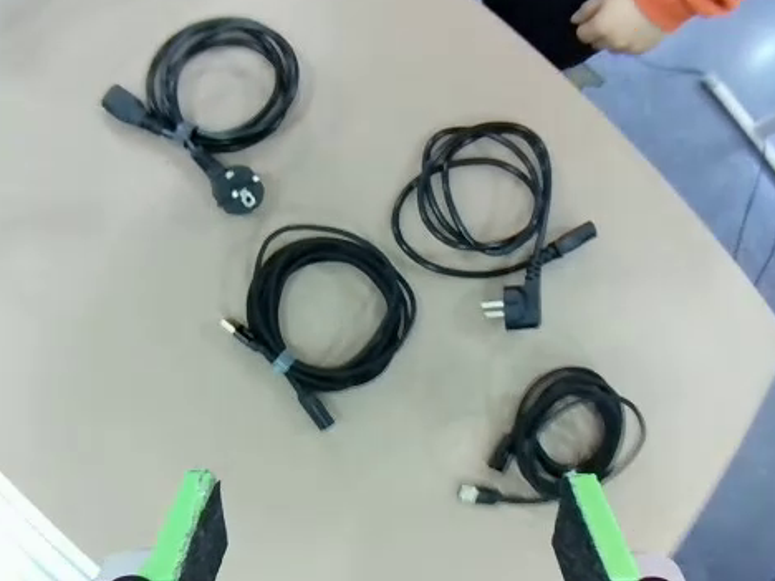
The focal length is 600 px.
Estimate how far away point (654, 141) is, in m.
1.57
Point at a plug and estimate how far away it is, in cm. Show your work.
Pixel: (519, 307)
Opposite edges: (482, 306), (540, 301)
Size in pixels = √((540 - 482)² + (306 - 301)²) = 58 px
True size ≈ 4.6 cm
Distance from the camera = focal length × true size / size in pixels = 600 × 4.6 / 58 = 47.6 cm
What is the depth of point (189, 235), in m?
0.45
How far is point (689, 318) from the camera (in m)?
0.53
